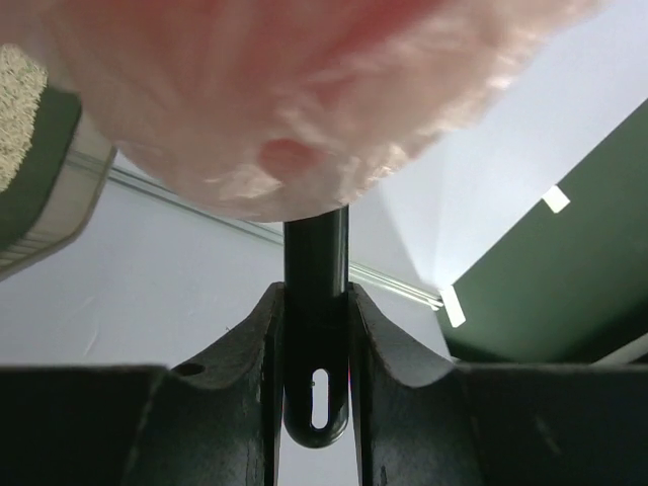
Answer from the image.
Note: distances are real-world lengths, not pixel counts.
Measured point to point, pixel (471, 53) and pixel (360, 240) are 0.892 metres apart.
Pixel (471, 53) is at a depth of 0.094 metres.
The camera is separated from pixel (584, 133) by 0.825 metres.
